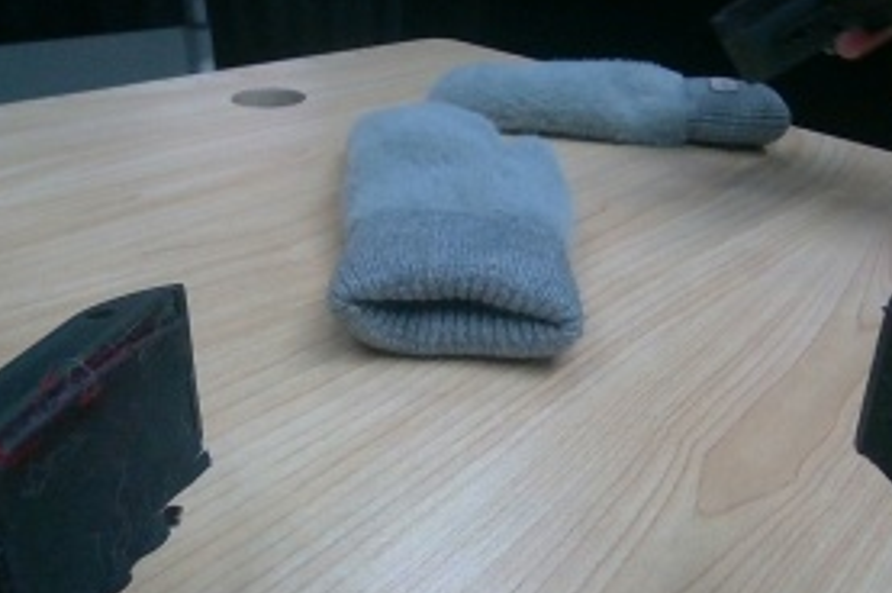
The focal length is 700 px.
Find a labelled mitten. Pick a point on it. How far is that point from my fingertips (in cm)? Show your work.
Where the fingertips would meet: at (523, 340), depth ≈ 11.4 cm
Labelled mitten: at (452, 285), depth ≈ 21.7 cm
Forward = object depth - fingertip depth = 21.7 - 11.4 = 10.3 cm
Right of the fingertips ≈ -1.3 cm
Down from the fingertips ≈ -1.0 cm
Straight-line distance = √(forward² + right² + down²) = √(10.3² + (-1.3)² + (-1.0)²) = 10.4 cm
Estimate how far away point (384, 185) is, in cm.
28.2
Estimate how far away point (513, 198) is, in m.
0.280
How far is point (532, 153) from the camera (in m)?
0.329
